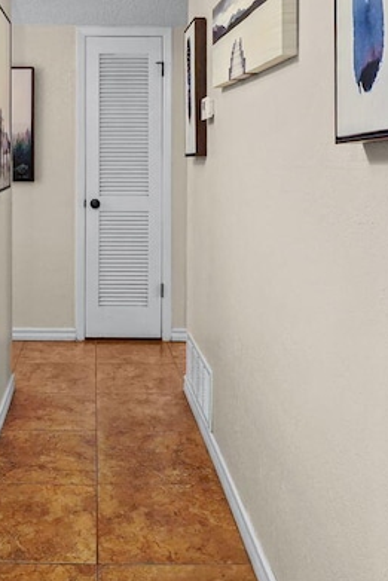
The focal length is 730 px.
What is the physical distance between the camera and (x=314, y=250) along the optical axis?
1.96 metres

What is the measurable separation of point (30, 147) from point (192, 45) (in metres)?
1.96

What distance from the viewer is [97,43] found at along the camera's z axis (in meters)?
5.30

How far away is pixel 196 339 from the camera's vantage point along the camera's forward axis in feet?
13.6

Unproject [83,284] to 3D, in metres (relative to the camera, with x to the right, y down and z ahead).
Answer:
(-0.85, -0.06, 5.65)

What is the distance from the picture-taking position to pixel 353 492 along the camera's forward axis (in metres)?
1.73

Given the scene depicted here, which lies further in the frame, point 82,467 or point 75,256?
point 75,256

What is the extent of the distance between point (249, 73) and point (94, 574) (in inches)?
70.0

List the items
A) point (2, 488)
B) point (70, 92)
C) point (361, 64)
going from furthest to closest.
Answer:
point (70, 92), point (2, 488), point (361, 64)

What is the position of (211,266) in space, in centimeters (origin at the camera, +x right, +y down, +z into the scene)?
(8, -13, 364)

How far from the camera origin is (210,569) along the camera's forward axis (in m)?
2.70

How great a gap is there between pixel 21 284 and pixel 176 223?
4.18ft

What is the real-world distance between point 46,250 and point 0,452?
2.31 metres

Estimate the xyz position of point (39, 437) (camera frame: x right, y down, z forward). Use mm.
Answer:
(-780, 715, 3752)

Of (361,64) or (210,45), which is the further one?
(210,45)

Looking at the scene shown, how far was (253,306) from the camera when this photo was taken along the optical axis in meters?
2.72

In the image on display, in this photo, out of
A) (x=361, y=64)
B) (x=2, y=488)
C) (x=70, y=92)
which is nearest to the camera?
(x=361, y=64)

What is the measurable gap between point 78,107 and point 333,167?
3972 millimetres

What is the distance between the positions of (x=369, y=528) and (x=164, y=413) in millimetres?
2596

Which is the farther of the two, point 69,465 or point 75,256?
point 75,256

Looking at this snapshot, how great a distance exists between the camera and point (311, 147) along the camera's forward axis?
1.95m

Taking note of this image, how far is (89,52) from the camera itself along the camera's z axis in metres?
5.31

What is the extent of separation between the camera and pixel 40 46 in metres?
5.24
